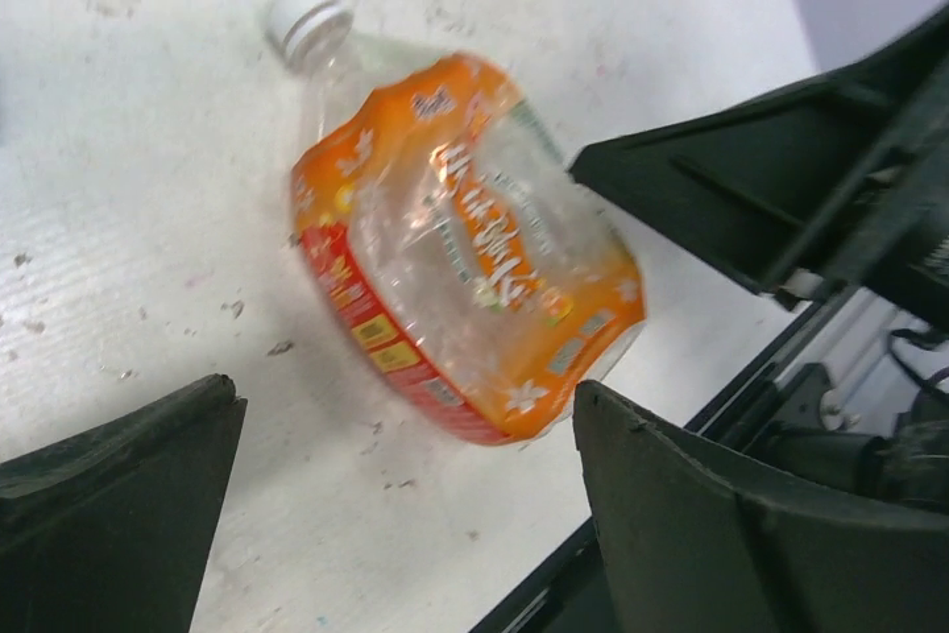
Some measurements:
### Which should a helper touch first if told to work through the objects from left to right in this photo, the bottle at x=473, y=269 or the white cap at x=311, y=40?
the white cap

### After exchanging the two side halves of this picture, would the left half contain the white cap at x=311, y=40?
no

